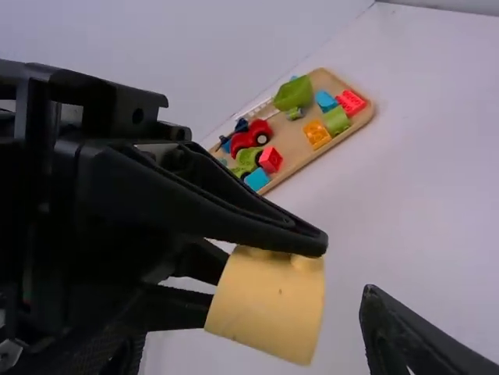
Prompt: From fingertips to the small yellow block at (317, 136), what's the distance?
1. 41.0 cm
2. 26.4 cm
Response: 1. 41.0 cm

Prompt: Sideways adjustment for the pale yellow block at (267, 305)?
Response: right 0.4 cm

